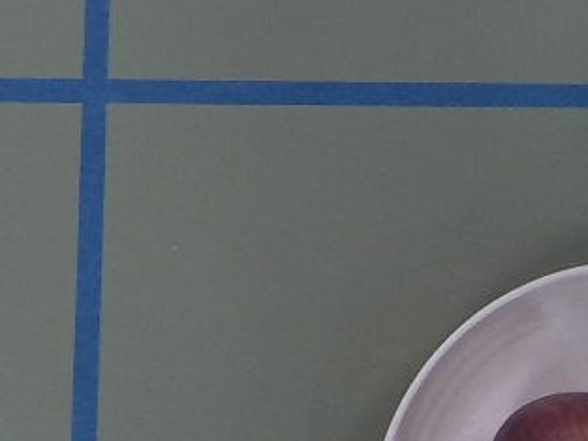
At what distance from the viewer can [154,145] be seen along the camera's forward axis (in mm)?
359

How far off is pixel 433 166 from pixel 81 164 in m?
0.144

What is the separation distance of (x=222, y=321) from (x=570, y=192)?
0.503 feet

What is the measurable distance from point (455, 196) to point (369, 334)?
6.8 cm

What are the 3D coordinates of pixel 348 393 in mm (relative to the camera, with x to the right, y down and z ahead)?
(22, 70, 353)

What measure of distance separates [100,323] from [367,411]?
11.3 centimetres

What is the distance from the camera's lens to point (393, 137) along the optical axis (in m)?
0.361

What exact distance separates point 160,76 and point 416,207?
0.389 feet

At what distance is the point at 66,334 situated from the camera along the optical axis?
0.354 m

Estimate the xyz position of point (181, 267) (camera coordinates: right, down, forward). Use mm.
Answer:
(-46, 19, 356)

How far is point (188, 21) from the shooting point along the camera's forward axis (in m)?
0.363

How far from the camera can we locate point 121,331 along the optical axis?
0.354m

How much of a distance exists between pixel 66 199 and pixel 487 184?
0.173m

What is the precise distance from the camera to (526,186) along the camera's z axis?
36.0cm

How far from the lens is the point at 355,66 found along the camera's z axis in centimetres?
36.3

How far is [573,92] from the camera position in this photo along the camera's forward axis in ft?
1.190

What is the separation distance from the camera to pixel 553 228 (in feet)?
1.177

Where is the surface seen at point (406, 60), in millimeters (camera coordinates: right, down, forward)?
(47, -67, 363)
